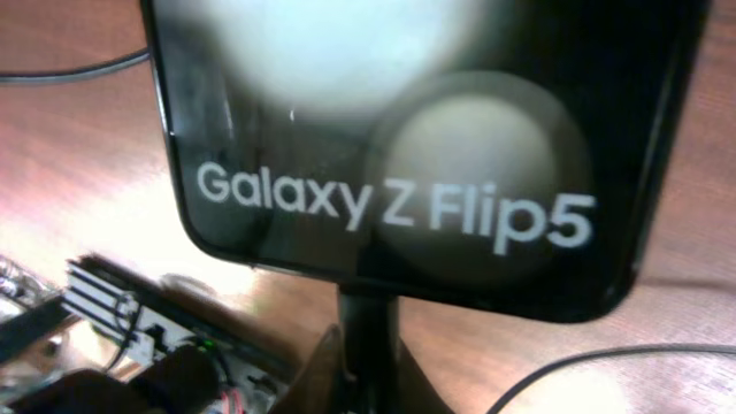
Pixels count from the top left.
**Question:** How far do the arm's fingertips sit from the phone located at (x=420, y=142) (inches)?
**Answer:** 2.3 inches

